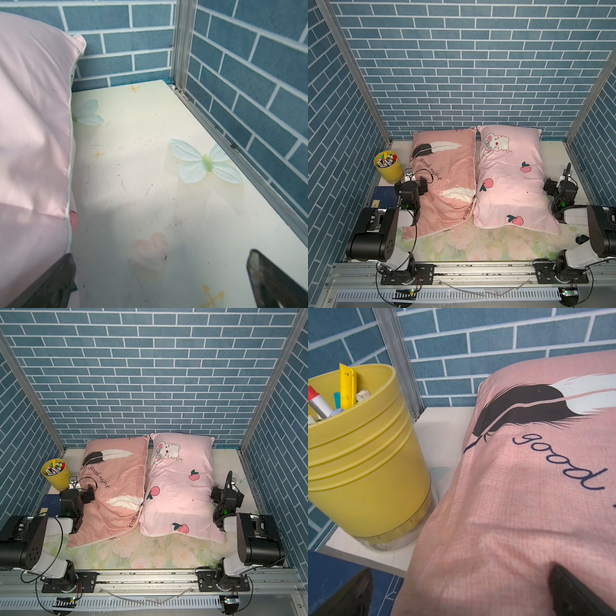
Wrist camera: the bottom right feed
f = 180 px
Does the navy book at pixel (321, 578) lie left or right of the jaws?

The answer is left.

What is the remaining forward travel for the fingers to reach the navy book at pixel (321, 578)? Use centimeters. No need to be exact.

About 7 centimeters.

